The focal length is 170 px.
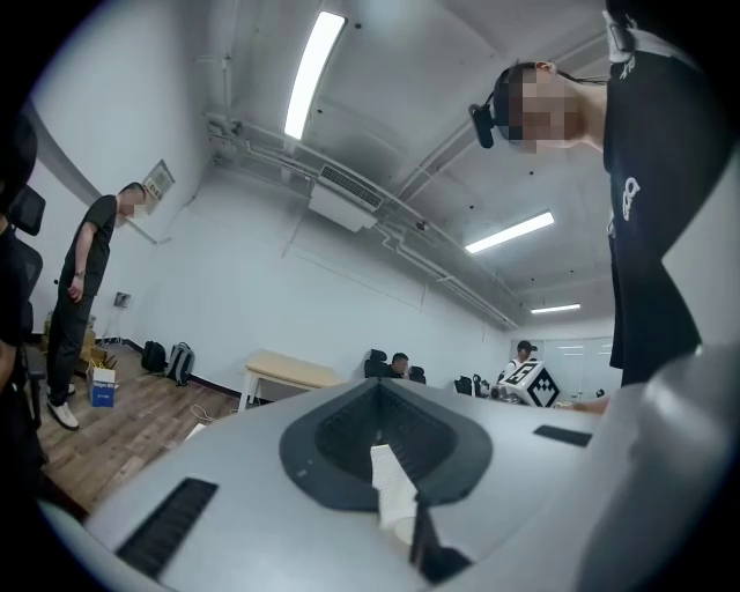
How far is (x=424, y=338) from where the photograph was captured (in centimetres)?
332.3

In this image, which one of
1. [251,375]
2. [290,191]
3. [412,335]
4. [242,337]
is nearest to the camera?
[251,375]

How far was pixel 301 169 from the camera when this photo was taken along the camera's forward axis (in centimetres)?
205.3

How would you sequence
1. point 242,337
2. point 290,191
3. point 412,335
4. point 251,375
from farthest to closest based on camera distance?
point 412,335 > point 290,191 > point 242,337 > point 251,375

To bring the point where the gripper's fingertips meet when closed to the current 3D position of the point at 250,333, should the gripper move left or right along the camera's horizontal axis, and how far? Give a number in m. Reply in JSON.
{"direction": "left", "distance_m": 1.633}

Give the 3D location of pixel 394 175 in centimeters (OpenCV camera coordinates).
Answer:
(29.1, -172.4, 220.1)

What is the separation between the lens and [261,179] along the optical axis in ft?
7.014

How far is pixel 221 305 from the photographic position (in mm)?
1837

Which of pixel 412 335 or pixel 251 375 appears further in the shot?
pixel 412 335

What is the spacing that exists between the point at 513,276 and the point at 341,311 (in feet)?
14.282

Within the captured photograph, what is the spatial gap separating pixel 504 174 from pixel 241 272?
382.8 centimetres

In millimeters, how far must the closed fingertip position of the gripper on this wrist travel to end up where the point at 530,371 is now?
278

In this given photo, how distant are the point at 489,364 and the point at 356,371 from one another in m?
4.159

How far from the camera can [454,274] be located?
11.895 feet

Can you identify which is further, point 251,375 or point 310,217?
point 310,217

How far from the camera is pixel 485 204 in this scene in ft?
7.687

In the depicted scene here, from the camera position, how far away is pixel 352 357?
2.598 metres

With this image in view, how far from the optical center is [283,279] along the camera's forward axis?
7.531 ft

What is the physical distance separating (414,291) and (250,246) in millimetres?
2891

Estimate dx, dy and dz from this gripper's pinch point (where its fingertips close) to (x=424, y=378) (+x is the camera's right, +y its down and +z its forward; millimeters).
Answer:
(948, 1528, 2956)

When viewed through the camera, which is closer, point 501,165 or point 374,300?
point 501,165

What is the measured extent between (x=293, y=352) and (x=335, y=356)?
623 mm

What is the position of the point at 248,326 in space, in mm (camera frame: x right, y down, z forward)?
(-1655, 409, 1980)

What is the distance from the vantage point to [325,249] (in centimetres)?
265.1

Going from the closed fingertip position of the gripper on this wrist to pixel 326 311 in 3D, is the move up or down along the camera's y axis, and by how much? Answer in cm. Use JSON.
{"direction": "down", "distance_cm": 18.6}

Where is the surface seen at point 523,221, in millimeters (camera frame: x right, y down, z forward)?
(1691, -845, 1544)

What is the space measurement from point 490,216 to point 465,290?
1.579 m
